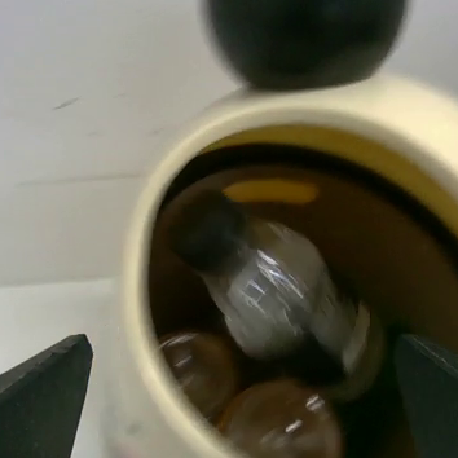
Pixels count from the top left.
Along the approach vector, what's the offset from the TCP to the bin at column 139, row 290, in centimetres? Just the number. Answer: 3.5
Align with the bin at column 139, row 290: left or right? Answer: left
